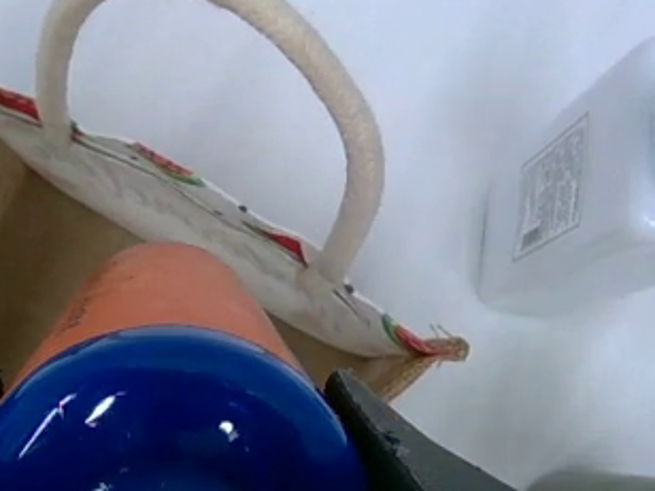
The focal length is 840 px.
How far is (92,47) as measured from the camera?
0.442 meters

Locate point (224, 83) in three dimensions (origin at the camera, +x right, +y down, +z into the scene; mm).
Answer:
(-56, -87, 449)

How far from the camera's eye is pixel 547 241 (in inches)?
14.28

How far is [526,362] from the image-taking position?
0.442m

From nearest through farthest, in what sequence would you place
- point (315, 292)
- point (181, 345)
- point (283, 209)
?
point (181, 345), point (315, 292), point (283, 209)

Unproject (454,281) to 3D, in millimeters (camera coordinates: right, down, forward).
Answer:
(63, 19, 445)

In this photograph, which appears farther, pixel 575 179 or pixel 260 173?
pixel 260 173

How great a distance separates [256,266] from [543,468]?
0.645ft

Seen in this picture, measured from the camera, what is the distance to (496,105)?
0.469m

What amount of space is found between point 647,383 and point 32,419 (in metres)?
0.407

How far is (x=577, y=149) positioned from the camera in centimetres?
35.0

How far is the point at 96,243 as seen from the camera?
41.7cm

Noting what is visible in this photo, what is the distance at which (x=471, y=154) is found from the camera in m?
0.461

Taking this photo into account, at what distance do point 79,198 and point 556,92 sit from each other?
26.1 centimetres

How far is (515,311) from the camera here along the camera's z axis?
0.439 meters

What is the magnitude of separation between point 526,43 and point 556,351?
0.551 feet

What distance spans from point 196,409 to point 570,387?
374 millimetres

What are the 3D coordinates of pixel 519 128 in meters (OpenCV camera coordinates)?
(0.100, -0.062, 0.468)

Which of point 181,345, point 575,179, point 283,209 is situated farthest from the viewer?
point 283,209

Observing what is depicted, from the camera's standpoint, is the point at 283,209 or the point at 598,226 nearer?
the point at 598,226

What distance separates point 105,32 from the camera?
0.445m

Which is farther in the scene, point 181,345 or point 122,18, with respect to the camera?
point 122,18

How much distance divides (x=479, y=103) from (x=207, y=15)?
0.155 m
